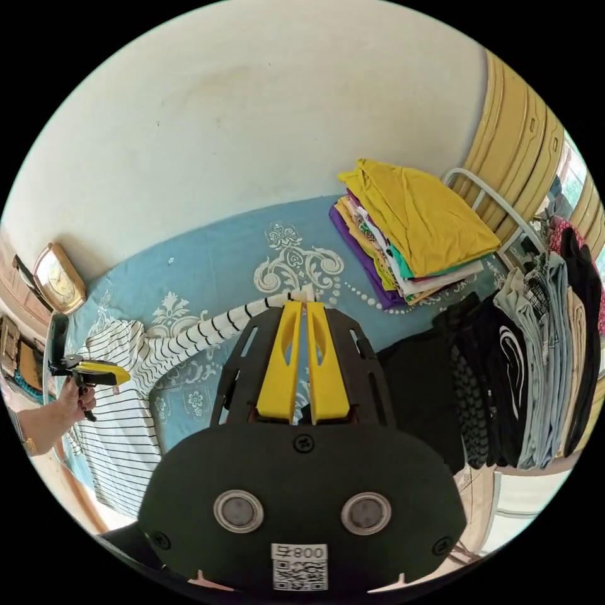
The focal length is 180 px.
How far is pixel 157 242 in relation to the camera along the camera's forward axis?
0.484 m

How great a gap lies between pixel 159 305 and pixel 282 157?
558 mm

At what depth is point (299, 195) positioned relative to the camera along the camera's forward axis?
54.0cm

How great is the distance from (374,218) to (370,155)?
33.7 centimetres

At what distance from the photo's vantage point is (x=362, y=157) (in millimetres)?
450

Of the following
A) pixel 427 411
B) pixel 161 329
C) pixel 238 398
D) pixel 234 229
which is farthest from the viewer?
pixel 234 229

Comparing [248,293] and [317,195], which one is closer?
[248,293]

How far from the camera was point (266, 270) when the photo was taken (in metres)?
0.440

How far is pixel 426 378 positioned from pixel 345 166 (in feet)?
2.148

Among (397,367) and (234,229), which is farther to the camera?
(234,229)

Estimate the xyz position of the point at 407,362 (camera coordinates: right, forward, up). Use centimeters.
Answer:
(19.5, 29.9, -10.3)

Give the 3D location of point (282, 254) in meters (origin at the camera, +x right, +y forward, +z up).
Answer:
(-0.065, 0.461, 0.146)

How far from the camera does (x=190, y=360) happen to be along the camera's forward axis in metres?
0.347

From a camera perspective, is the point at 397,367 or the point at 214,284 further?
the point at 214,284

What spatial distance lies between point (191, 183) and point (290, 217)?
328 mm

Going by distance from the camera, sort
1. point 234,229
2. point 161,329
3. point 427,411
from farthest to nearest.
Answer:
1. point 234,229
2. point 161,329
3. point 427,411

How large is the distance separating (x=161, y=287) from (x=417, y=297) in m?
0.693

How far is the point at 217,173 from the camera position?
386 millimetres

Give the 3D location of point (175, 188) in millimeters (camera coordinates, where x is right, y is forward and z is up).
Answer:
(-387, 365, 354)

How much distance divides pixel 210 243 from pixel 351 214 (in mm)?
423

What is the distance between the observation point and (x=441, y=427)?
0.249 meters

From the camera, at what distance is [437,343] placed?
0.997 ft

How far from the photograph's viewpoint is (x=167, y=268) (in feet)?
1.460
